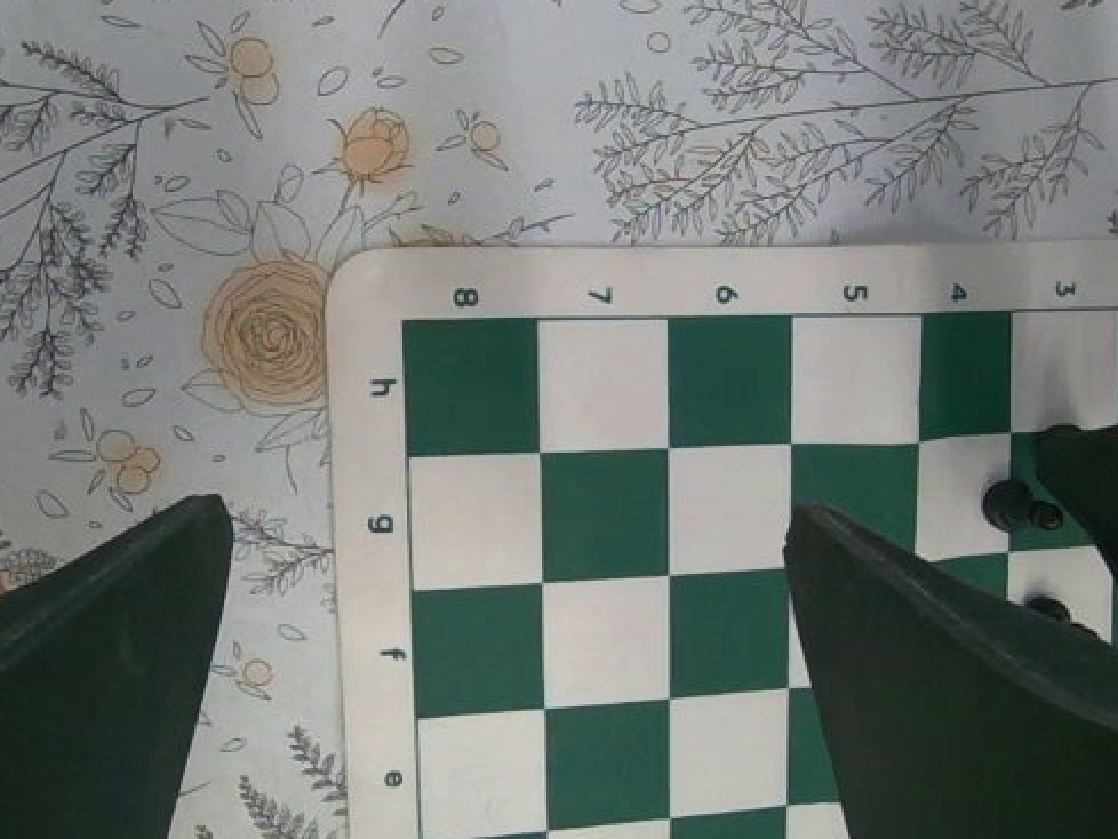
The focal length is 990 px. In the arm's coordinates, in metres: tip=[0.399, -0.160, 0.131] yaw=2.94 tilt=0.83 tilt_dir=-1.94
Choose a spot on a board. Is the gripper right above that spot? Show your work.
Board: pixel (604, 398)
Going straight down, the gripper lands at: (436, 438)
Offset right in the picture: about 0.047 m
Offset up in the picture: about 0.011 m
Picture right, in the arm's axes = (cos(yaw), sin(yaw)) = (cos(2.94), sin(2.94)) = (-0.980, 0.200)
Picture up, in the arm's axes = (-sin(yaw), cos(yaw)) = (-0.200, -0.980)
Move = offset right * picture right + offset up * picture up = 0.047 * (-0.980, 0.200) + 0.011 * (-0.200, -0.980) = (-0.048, -0.001) m
Goal = tip + move = (0.399, -0.160) + (-0.048, -0.001) = (0.351, -0.161) m
Distance to move = sqrt((-0.048)^2 + (-0.001)^2) = 0.048 m
Lined up (within 0.02 m)? 0.048 >= 0.02, so no
